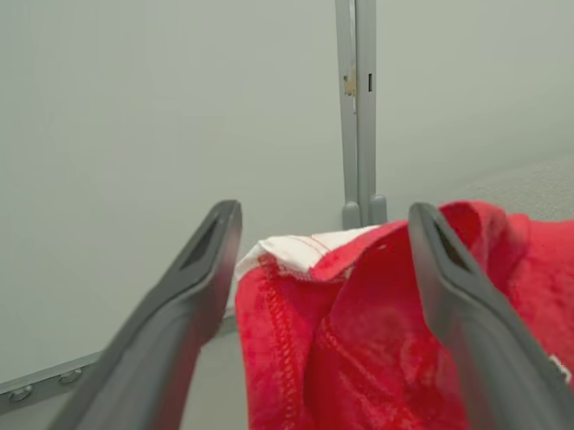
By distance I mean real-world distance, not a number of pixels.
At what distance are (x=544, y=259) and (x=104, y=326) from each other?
30.85 inches

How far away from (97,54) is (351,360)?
62.4 centimetres

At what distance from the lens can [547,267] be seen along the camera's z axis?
120 mm

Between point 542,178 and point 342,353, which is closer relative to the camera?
point 342,353

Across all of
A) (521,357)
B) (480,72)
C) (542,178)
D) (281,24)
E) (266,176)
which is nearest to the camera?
(521,357)

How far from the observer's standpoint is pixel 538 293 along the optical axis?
0.388 feet

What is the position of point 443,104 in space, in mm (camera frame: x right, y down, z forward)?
(339, -240, 882)

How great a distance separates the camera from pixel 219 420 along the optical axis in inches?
28.54

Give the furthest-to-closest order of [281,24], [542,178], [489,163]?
[489,163], [281,24], [542,178]

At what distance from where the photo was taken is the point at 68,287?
0.723 metres

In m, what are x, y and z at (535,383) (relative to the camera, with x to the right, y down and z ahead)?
(0.036, 0.025, 0.061)

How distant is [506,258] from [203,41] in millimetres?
634

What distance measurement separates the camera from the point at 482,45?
0.864 m

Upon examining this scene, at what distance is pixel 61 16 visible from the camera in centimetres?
57.3

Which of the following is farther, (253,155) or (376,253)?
(253,155)

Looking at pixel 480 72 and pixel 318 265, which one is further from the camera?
pixel 480 72

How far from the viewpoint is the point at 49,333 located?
2.427 feet

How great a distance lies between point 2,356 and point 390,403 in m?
0.795

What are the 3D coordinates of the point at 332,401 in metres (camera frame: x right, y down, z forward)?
(0.014, 0.058, 0.134)

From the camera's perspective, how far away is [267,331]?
13.4 cm

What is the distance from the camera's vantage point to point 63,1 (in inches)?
22.38

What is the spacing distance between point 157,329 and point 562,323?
0.107 meters

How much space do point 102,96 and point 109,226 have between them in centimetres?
21.0
